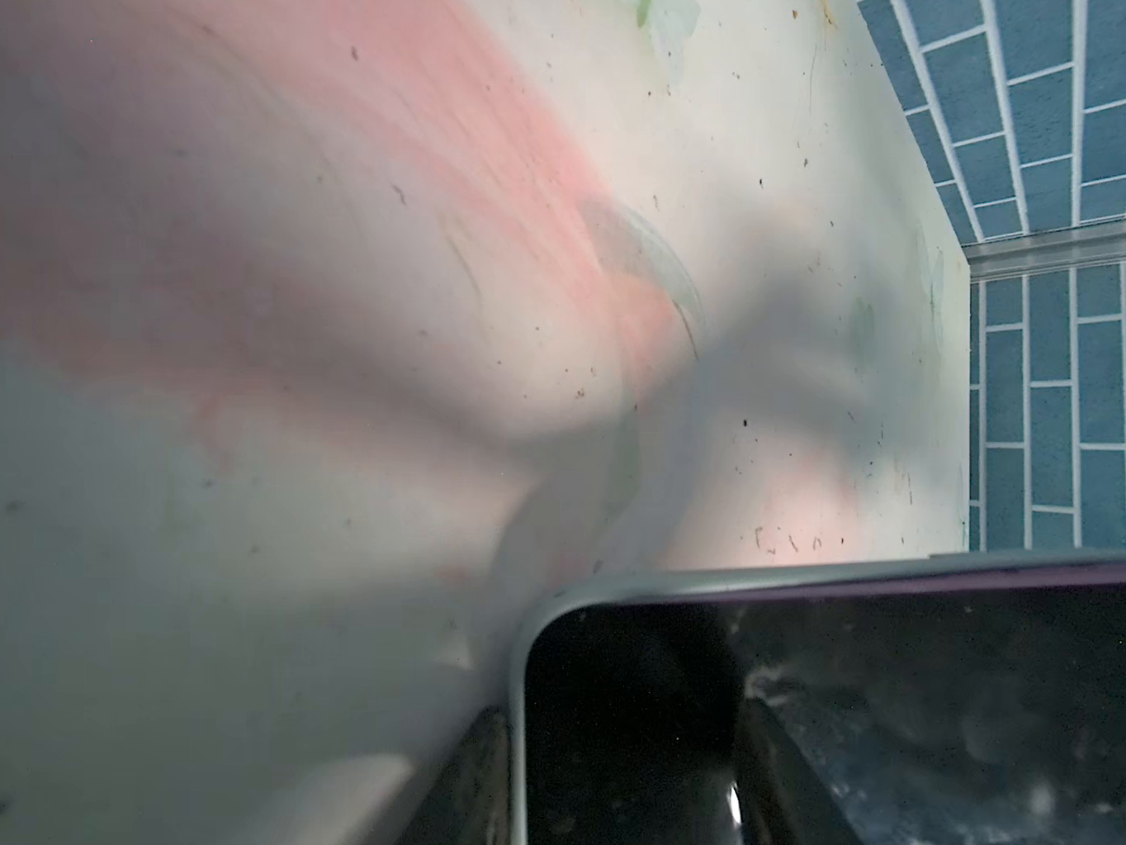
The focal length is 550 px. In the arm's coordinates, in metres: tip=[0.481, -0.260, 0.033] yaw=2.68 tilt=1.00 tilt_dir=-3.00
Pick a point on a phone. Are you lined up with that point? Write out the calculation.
Phone: pixel (875, 722)
Going straight down, the gripper lands at: (613, 728)
Error right in the picture ≈ 0.026 m
Error up in the picture ≈ 0.001 m
Picture right, in the arm's axes = (cos(yaw), sin(yaw)) = (cos(2.68), sin(2.68)) = (-0.895, 0.445)
Picture up, in the arm's axes = (-sin(yaw), cos(yaw)) = (-0.445, -0.895)
Move = error right × picture right + error up × picture up = 0.026 × (-0.895, 0.445) + 0.001 × (-0.445, -0.895) = (-0.024, 0.011) m
Goal = tip + move = (0.481, -0.260) + (-0.024, 0.011) = (0.457, -0.249) m
Distance to move = √((-0.024)² + 0.011²) = 0.026 m
Lined up (within 0.02 m)? 0.026 ≥ 0.02, so no
